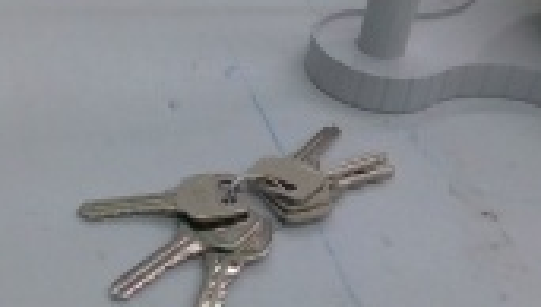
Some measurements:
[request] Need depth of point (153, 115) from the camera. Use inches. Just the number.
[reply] 9.9
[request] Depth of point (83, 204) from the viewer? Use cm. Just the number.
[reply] 21.0
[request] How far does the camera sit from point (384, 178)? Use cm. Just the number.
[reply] 24.1
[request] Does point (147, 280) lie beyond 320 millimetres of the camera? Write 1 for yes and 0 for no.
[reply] 0
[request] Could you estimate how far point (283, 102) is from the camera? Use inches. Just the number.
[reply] 10.6
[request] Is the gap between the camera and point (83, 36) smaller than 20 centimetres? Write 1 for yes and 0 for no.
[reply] 0
